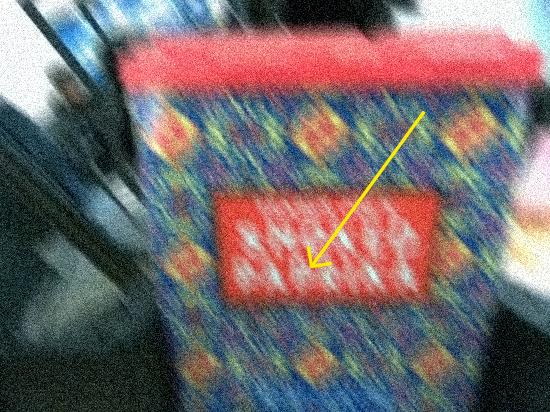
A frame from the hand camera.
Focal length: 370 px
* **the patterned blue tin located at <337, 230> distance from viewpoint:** 6.4 cm
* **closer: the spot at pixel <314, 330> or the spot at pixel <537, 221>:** the spot at pixel <314, 330>
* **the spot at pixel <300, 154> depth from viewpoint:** 6.0 cm
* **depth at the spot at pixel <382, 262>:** 6.6 cm
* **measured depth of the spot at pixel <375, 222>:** 6.3 cm
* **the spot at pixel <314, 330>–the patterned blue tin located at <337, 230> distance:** 2.1 cm
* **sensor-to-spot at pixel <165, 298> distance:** 7.0 cm
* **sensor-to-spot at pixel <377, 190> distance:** 6.1 cm
